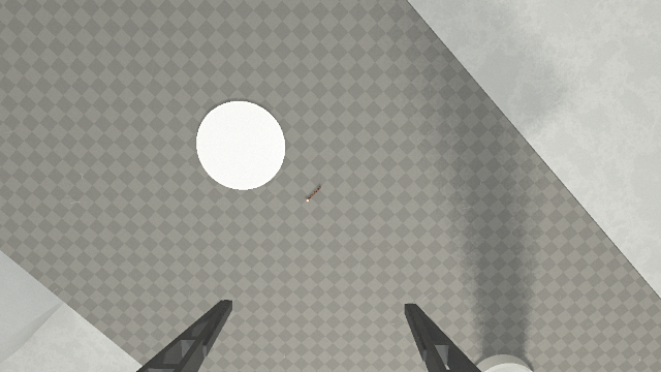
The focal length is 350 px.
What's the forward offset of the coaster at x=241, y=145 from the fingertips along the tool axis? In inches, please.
11 in in the pointing direction.
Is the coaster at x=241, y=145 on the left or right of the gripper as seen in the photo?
Left, no doubt.
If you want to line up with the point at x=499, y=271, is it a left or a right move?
From what I can see, right.
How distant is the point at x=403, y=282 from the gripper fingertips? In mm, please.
It measures 336 mm.
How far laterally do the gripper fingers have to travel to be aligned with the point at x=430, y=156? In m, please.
0.12 m to the right, more or less.
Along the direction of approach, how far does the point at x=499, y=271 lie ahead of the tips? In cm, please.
I'd say 30 cm.
